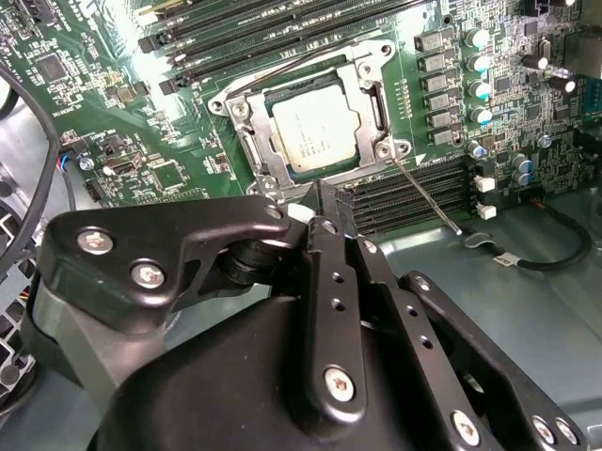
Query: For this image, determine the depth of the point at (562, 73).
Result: approx. 19.9 centimetres
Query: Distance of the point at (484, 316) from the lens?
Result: approx. 19.0 centimetres
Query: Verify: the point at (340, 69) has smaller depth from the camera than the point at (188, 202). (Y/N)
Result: N
